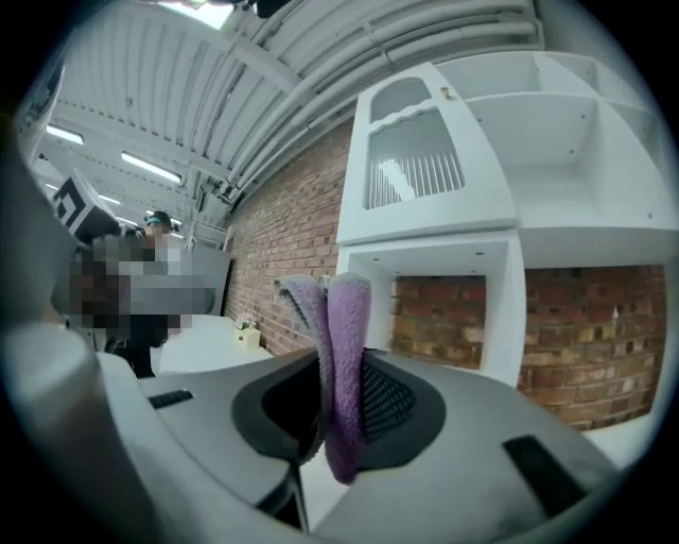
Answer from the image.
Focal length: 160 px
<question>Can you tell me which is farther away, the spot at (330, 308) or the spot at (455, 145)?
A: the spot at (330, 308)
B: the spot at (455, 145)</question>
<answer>B</answer>
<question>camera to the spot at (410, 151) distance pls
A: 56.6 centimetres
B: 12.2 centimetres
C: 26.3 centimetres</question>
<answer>C</answer>
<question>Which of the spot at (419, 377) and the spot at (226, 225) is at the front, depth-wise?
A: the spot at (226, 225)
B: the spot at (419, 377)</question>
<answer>B</answer>
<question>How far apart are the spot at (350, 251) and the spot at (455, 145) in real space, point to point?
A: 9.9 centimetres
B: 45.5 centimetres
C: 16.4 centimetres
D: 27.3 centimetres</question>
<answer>D</answer>
